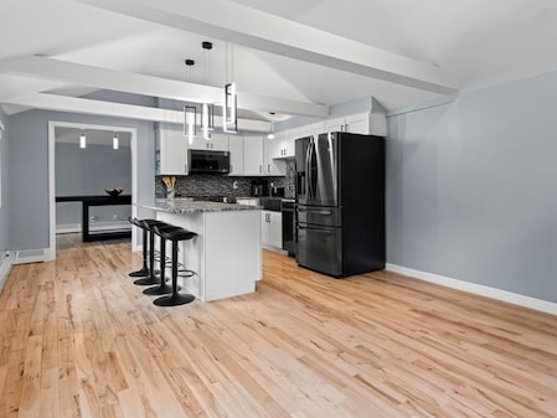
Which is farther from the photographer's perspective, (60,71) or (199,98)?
(199,98)

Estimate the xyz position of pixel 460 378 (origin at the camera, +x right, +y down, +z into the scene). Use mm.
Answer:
(1111, 1026, 2223)

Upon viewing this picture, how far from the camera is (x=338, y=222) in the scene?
15.1 ft

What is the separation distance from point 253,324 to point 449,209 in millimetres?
2556

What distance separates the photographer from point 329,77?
4.74 meters

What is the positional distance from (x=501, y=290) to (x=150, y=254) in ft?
12.8

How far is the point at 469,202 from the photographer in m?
3.91

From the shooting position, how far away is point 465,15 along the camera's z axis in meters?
2.92

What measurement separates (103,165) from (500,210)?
9.13m

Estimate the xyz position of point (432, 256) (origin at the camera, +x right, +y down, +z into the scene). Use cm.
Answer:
(187, 56, 437)

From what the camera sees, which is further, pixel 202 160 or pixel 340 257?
pixel 202 160

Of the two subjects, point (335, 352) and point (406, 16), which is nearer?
point (335, 352)

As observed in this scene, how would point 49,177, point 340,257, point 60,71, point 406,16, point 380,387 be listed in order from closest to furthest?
point 380,387 → point 406,16 → point 60,71 → point 340,257 → point 49,177

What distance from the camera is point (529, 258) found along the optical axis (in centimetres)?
340

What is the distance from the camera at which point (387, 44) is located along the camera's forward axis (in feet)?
11.8

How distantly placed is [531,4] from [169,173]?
5.70m

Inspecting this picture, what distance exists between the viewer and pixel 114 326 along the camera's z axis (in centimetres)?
325

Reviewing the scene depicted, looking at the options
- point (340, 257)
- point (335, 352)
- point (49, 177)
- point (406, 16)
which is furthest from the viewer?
point (49, 177)

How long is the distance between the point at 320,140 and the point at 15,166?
4.56 meters

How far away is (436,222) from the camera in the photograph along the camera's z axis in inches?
169

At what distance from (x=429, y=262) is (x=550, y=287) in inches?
52.1

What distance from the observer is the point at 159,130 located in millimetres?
6670

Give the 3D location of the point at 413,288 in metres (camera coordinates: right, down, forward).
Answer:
(1.54, 0.89, 4.13)
